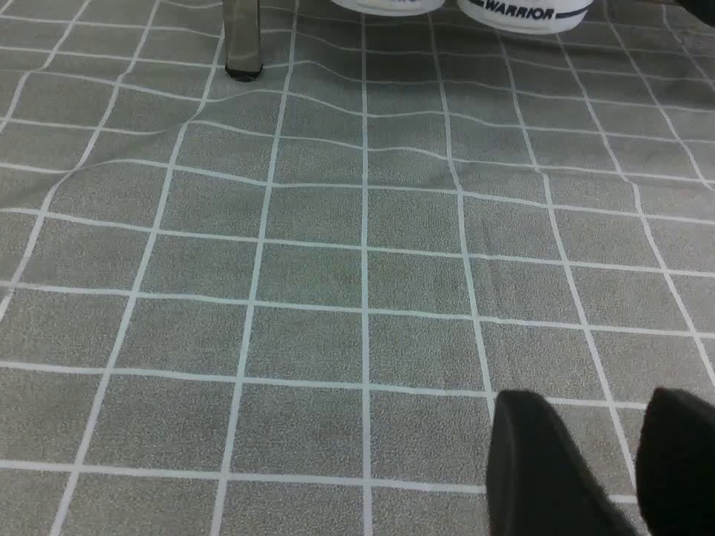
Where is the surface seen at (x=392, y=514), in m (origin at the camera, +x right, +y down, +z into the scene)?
(0.012, 0.081, 0.220)

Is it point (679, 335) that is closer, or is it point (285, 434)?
point (285, 434)

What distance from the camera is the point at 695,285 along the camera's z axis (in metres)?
0.316

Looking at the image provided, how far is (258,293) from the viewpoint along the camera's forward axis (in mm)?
283

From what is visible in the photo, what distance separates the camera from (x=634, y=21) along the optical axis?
1.728 feet

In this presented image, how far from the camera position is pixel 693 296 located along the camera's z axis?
12.24 inches

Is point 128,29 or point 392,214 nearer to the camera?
point 392,214

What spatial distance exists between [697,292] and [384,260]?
0.143 metres

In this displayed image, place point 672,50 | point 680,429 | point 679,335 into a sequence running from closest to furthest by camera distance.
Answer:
1. point 680,429
2. point 679,335
3. point 672,50

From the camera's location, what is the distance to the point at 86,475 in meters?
0.218

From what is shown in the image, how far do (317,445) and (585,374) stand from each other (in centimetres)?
11.2

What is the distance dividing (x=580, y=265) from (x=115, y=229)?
0.215 m

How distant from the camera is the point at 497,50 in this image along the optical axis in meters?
0.468

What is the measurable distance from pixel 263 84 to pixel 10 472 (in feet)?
0.864

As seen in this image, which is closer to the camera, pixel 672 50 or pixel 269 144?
pixel 269 144

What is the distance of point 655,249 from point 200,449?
234 mm

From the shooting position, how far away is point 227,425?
237 millimetres

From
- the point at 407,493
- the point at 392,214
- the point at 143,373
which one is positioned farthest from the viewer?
the point at 392,214

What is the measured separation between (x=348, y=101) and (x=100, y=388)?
23.0cm

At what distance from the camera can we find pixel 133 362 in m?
0.251

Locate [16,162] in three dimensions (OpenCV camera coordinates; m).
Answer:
(-0.168, -0.052, 0.328)

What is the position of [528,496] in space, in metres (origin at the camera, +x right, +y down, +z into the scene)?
(0.021, 0.028, 0.082)

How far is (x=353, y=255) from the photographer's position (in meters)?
0.306
